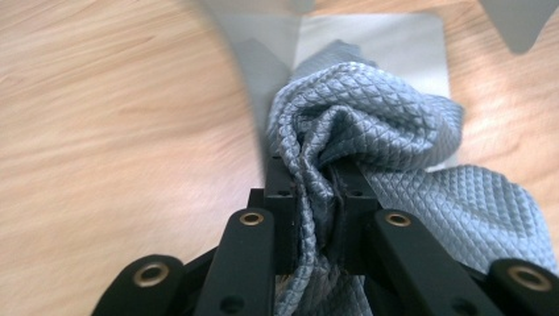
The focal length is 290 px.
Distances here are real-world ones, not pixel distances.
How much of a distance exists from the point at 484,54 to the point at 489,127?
48mm

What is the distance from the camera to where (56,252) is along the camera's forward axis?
13.8cm

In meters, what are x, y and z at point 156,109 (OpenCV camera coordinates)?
(-0.073, -0.029, 0.169)

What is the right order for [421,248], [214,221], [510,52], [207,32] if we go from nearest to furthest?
[421,248], [214,221], [510,52], [207,32]

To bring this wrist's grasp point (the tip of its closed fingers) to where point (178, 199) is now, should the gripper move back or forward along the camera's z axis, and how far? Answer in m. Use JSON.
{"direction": "forward", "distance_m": 0.029}

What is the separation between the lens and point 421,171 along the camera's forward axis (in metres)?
0.108

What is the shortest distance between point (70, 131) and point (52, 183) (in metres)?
0.033

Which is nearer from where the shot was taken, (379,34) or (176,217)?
(176,217)

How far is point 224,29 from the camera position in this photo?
0.192 m

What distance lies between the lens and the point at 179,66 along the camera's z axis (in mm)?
182

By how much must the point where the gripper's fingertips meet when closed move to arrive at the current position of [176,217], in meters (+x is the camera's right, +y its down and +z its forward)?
(-0.060, 0.021, 0.025)

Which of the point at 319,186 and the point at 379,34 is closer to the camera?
the point at 319,186

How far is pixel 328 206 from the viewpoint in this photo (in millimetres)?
87

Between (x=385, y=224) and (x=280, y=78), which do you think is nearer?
(x=385, y=224)

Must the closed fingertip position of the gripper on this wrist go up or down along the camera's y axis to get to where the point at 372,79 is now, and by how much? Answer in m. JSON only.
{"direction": "up", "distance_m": 0.034}

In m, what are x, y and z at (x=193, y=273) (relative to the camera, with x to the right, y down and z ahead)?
(-0.019, 0.025, 0.063)

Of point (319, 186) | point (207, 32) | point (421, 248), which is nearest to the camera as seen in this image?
point (421, 248)

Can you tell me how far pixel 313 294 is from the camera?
0.285 feet

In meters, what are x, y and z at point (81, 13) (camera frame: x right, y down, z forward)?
(-0.153, -0.112, 0.219)

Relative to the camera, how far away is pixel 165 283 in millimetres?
55

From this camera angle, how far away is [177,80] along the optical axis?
0.580 ft

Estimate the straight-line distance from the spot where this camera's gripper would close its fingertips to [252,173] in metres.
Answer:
0.038

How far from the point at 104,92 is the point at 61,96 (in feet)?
0.099

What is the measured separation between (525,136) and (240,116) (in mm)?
141

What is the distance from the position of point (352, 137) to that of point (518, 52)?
13.3cm

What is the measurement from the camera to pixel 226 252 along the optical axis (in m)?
0.060

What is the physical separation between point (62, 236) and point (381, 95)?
0.525 feet
